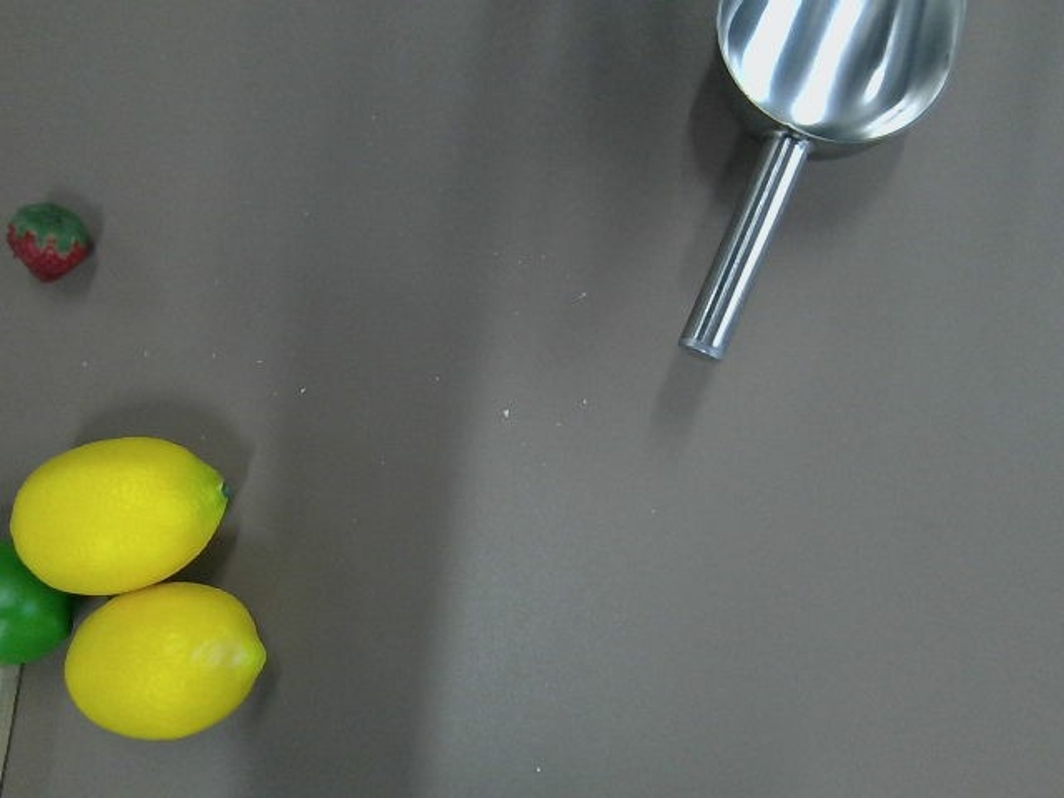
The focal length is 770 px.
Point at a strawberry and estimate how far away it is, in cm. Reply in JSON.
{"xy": [50, 240], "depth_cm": 33.7}
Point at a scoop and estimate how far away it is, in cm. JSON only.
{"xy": [833, 75], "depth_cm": 32.4}
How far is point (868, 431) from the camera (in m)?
0.356
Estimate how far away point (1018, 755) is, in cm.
36.5
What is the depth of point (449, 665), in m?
0.373
